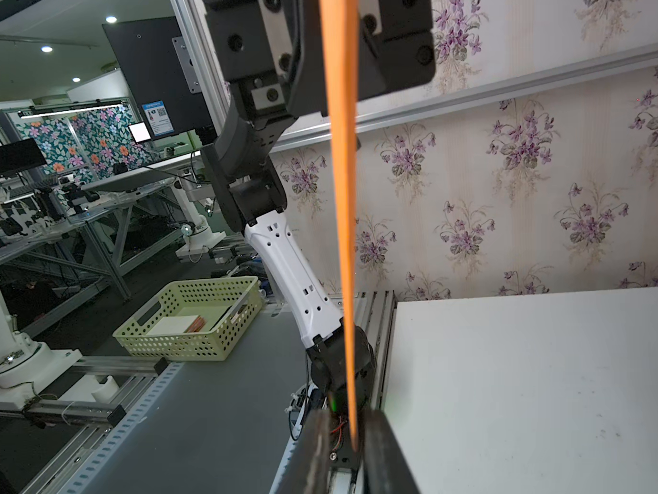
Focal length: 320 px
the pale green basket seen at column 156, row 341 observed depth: 75.5 centimetres.
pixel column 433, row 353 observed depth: 59.2 centimetres.
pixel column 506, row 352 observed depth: 55.1 centimetres.
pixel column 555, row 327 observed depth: 56.6 centimetres.
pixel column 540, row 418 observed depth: 44.1 centimetres.
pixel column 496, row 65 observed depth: 55.4 centimetres.
